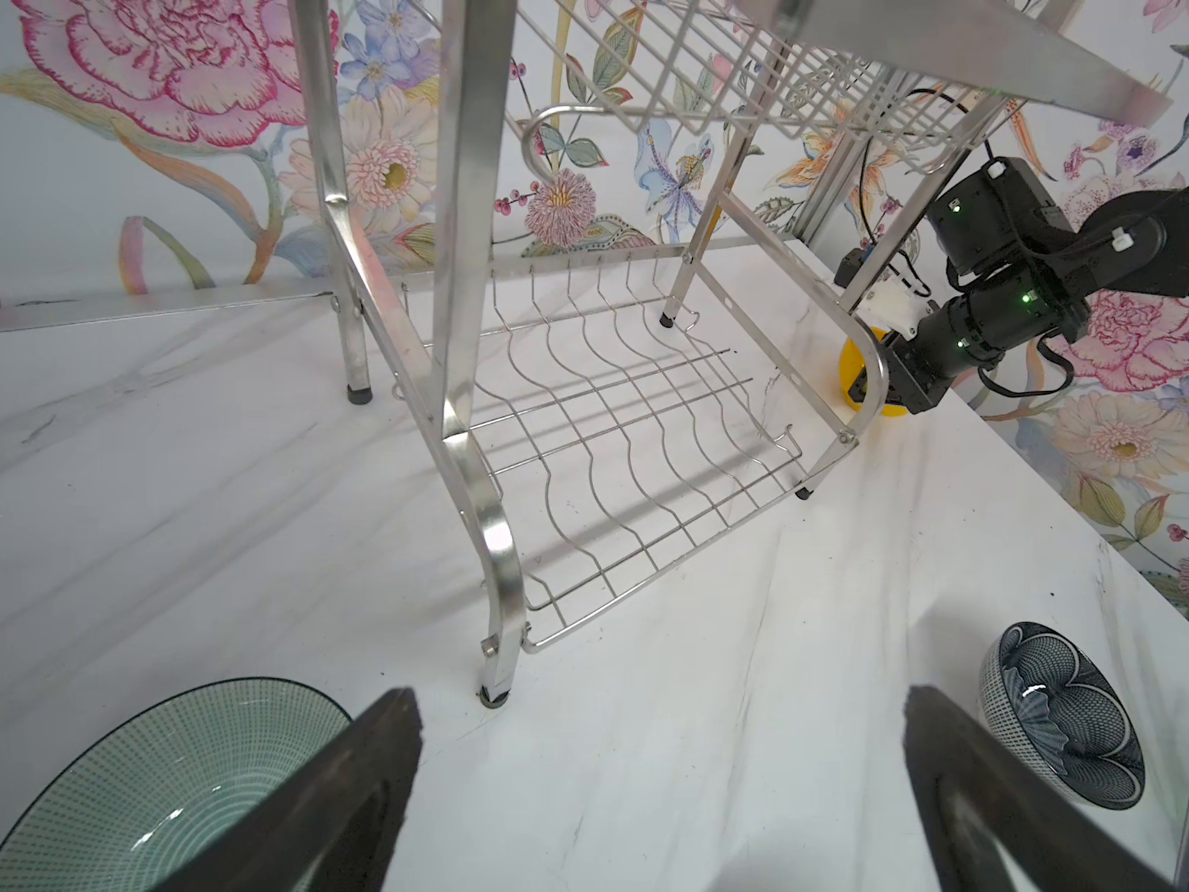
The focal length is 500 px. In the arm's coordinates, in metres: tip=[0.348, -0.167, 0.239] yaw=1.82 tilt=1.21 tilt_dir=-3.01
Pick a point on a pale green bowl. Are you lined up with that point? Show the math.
Pale green bowl: at (150, 771)
Where the gripper would land if it went straight down: (518, 843)
Error right in the picture ≈ -0.154 m
Error up in the picture ≈ 0.015 m
Picture right, in the arm's axes = (cos(yaw), sin(yaw)) = (cos(1.82), sin(1.82)) = (-0.247, 0.969)
Picture up, in the arm's axes = (-sin(yaw), cos(yaw)) = (-0.969, -0.247)
Move = error right × picture right + error up × picture up = -0.154 × (-0.247, 0.969) + 0.015 × (-0.969, -0.247) = (0.024, -0.153) m
Target = tip + move = (0.348, -0.167) + (0.024, -0.153) = (0.372, -0.320) m
Length of the move = √(0.024² + (-0.153)²) = 0.155 m
Lined up (within 0.02 m)? 0.155 ≥ 0.02, so no
